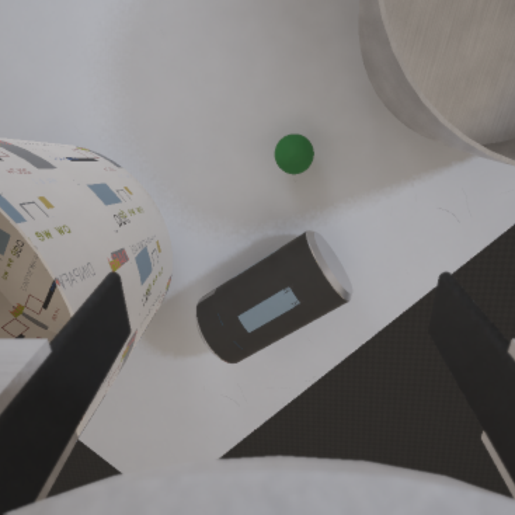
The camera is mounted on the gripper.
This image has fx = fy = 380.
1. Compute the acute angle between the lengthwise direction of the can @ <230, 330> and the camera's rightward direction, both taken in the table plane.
36°
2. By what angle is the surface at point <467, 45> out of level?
0°
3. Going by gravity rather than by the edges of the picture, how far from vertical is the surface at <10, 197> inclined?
6°
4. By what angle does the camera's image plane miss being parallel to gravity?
68°
